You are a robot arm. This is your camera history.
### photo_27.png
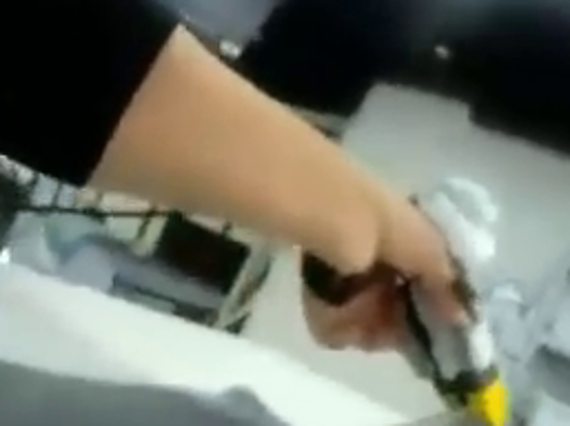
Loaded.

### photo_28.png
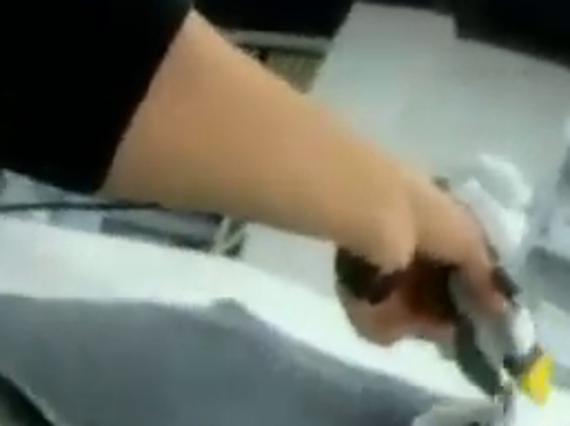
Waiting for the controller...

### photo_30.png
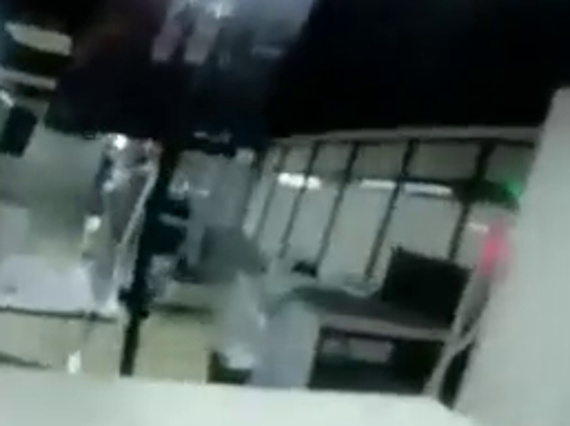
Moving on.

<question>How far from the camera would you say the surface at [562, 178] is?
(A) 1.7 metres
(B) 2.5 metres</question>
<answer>(B) 2.5 metres</answer>
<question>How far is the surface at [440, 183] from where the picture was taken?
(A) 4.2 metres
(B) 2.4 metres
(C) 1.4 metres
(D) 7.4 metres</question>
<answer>(A) 4.2 metres</answer>
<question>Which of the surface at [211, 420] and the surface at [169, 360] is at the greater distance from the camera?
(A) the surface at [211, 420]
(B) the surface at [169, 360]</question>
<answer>(B) the surface at [169, 360]</answer>
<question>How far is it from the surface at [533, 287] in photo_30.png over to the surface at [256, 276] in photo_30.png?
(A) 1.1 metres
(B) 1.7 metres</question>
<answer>(B) 1.7 metres</answer>
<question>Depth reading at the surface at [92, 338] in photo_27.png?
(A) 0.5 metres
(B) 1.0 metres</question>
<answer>(A) 0.5 metres</answer>
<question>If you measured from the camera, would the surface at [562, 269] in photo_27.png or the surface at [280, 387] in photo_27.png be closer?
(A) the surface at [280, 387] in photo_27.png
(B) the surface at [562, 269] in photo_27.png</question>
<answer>(A) the surface at [280, 387] in photo_27.png</answer>
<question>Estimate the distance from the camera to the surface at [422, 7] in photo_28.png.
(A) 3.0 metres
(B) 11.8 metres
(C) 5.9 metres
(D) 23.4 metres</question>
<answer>(A) 3.0 metres</answer>
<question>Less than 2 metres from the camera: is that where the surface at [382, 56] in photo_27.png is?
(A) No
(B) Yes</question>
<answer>(A) No</answer>
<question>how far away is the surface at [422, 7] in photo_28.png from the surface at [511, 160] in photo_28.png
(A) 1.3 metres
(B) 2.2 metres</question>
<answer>(A) 1.3 metres</answer>
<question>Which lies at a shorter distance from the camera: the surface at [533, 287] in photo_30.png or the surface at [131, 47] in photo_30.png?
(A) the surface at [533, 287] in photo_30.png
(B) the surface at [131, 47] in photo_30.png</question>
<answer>(B) the surface at [131, 47] in photo_30.png</answer>
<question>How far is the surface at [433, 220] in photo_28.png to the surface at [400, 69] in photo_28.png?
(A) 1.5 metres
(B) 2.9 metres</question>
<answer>(B) 2.9 metres</answer>
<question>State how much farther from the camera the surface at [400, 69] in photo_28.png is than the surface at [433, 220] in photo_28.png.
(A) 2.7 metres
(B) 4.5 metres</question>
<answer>(A) 2.7 metres</answer>
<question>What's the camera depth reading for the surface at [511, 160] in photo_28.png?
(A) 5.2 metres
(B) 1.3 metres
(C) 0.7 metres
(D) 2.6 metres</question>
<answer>(D) 2.6 metres</answer>
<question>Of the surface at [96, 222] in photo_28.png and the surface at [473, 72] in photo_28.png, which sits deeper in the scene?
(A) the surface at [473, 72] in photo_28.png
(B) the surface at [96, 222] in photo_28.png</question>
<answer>(A) the surface at [473, 72] in photo_28.png</answer>
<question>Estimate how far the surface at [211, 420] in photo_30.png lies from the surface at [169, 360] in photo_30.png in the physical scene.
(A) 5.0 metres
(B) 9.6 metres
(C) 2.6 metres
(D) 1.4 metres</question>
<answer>(C) 2.6 metres</answer>
